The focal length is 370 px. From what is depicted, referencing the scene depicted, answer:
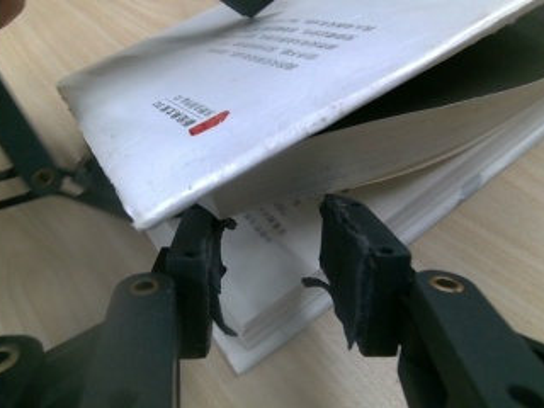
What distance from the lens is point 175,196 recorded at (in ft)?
0.214

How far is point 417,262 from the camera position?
0.149 metres

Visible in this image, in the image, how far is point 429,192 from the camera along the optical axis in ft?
0.488

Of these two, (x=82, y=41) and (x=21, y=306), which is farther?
(x=82, y=41)

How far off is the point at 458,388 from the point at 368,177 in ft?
0.235

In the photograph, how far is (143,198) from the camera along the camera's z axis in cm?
6.6

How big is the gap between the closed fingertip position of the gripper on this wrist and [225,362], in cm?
5.4

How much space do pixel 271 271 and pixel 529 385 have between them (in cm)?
8.0

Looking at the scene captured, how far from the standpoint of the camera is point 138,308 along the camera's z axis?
0.196ft

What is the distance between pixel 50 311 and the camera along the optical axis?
0.142m

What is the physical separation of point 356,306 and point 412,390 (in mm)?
18

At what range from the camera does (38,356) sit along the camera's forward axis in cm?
5.1

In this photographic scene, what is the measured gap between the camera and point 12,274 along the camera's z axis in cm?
15.1

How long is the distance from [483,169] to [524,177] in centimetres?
1.7

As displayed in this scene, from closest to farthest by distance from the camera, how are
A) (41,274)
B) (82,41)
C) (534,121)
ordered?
(41,274) → (534,121) → (82,41)

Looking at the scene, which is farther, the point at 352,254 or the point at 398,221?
the point at 398,221

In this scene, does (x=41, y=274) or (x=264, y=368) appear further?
(x=41, y=274)

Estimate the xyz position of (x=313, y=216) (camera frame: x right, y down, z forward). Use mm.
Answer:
(15, 5, 138)

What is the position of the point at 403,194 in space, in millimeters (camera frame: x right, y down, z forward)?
(50, -4, 145)

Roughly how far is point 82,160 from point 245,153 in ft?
0.499

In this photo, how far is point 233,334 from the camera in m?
0.120

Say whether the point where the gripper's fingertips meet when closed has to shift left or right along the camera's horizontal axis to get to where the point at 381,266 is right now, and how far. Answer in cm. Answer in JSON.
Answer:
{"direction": "right", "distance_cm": 2.2}

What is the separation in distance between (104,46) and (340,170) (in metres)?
0.212

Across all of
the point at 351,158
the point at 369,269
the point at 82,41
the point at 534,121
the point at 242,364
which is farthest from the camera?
the point at 82,41

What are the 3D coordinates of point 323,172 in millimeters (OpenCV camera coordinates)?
(14, -9, 102)

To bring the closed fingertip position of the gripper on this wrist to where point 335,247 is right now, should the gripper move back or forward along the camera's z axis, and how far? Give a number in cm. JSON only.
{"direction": "back", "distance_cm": 2.1}

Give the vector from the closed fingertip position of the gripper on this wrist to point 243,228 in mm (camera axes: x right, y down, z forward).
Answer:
(-9, 1, 24)
